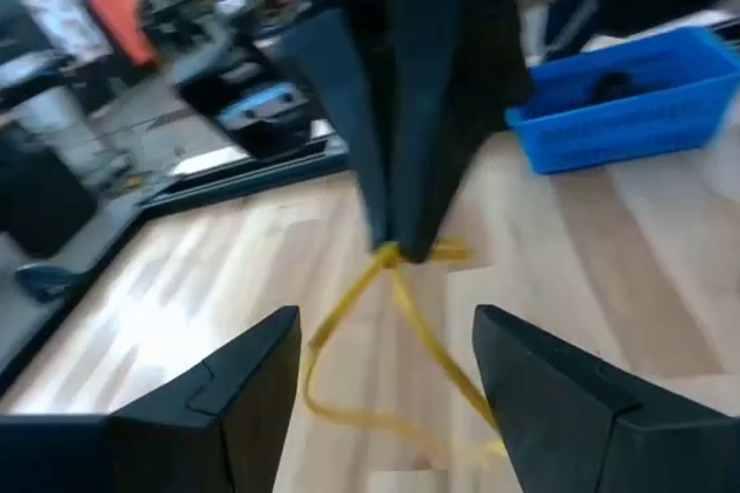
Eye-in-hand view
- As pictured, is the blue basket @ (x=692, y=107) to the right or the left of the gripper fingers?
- right
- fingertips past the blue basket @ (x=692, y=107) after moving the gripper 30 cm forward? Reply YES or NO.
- YES
